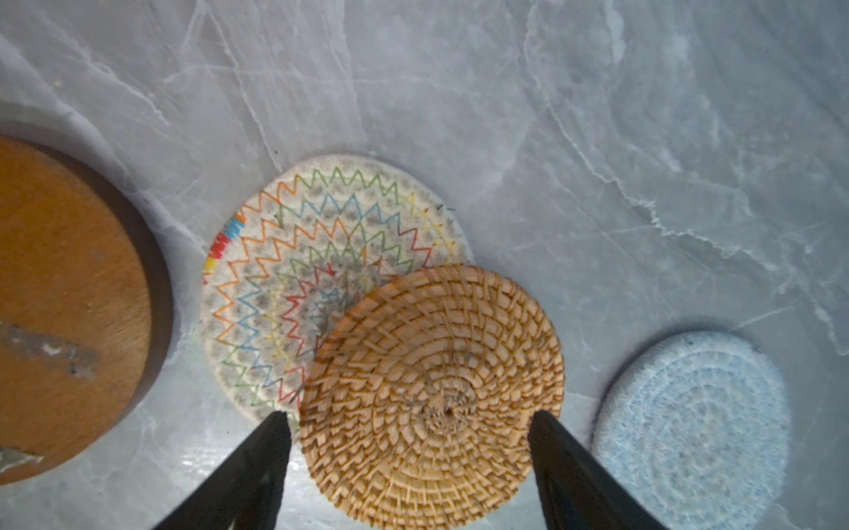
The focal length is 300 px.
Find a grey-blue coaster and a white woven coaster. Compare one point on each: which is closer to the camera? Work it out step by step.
Grey-blue coaster: pixel (689, 426), depth ~ 13.8 cm
White woven coaster: pixel (299, 275), depth ~ 11.1 cm
Compare the depths: 11.1 < 13.8
Closer to the camera: white woven coaster
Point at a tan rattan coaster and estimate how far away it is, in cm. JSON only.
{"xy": [431, 394], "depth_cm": 11.3}
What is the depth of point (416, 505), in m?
0.119
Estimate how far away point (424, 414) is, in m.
0.114
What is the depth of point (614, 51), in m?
0.125
